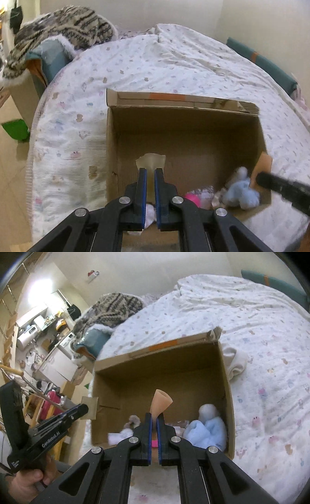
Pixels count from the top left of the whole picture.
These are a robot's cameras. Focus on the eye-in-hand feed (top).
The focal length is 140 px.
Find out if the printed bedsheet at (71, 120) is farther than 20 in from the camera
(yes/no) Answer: no
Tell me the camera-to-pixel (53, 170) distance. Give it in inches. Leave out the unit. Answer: 8.7
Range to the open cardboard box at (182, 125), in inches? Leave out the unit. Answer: 9.9
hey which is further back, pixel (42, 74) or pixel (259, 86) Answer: pixel (259, 86)
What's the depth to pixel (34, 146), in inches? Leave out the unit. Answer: 9.3
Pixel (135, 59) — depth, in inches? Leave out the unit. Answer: 27.0
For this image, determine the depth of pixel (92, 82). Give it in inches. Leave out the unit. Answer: 16.5
